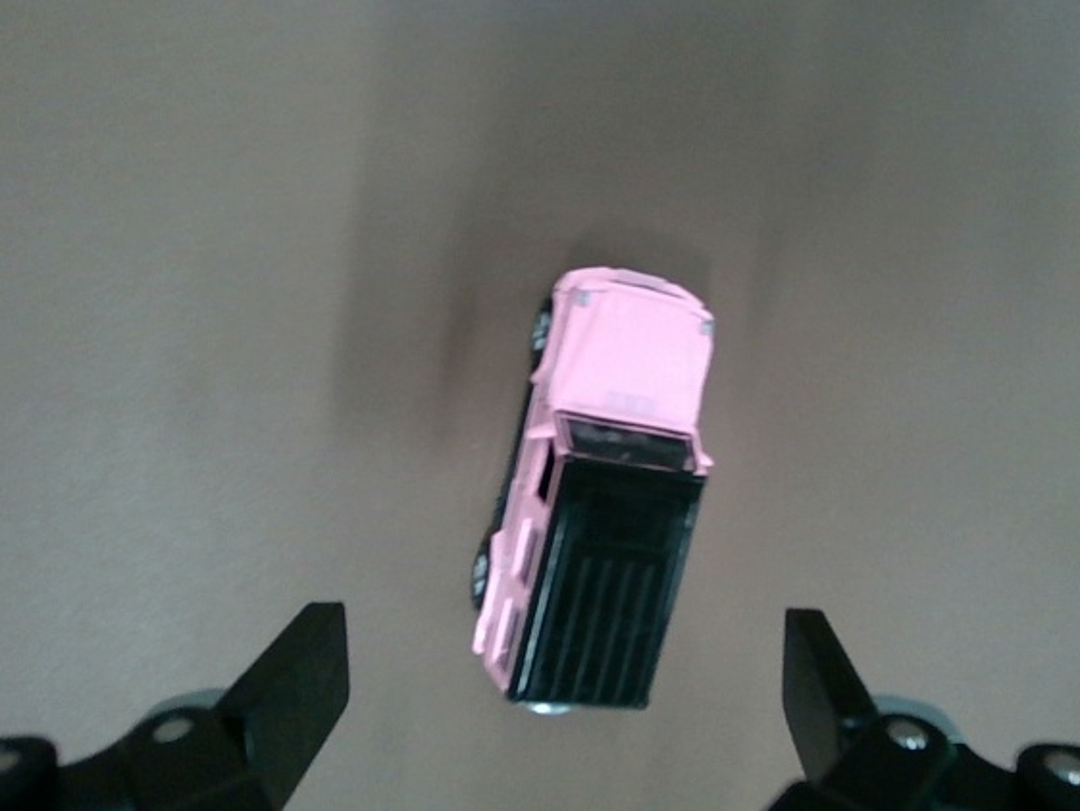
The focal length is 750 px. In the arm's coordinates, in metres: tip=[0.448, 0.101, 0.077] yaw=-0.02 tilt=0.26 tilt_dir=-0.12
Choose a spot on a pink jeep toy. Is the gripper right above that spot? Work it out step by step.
Pink jeep toy: pixel (601, 503)
Spot straight below the gripper: (543, 556)
Error right in the picture: about 0.016 m
Error up in the picture: about 0.014 m
Picture right, in the arm's axes = (cos(yaw), sin(yaw)) = (cos(-0.02), sin(-0.02)) = (1.000, -0.020)
Picture up, in the arm's axes = (-sin(yaw), cos(yaw)) = (0.020, 1.000)
Move = error right * picture right + error up * picture up = 0.016 * (1.000, -0.020) + 0.014 * (0.020, 1.000) = (0.016, 0.014) m
New position = tip + move = (0.448, 0.101) + (0.016, 0.014) = (0.464, 0.115) m
Length of the move = sqrt(0.016^2 + 0.014^2) = 0.021 m
Lined up (within 0.02 m)? 0.021 >= 0.02, so no
